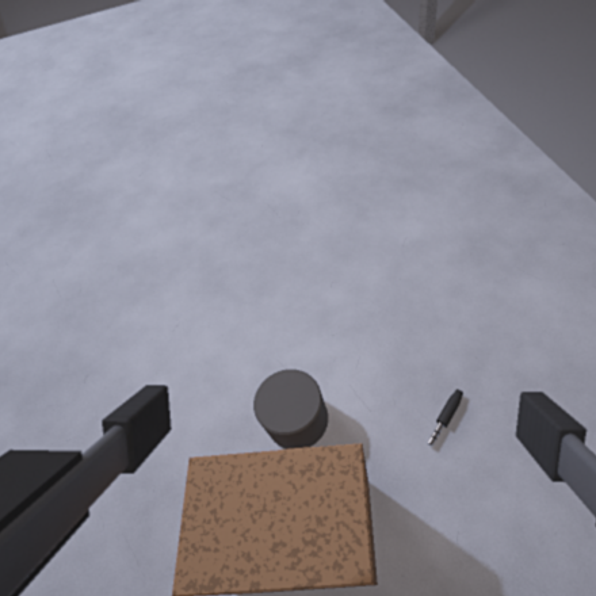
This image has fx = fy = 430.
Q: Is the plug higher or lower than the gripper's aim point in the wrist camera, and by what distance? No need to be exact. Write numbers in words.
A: down: fifty-three millimetres
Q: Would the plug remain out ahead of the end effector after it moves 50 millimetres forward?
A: yes
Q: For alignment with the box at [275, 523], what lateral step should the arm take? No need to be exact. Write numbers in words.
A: left: twenty-four millimetres
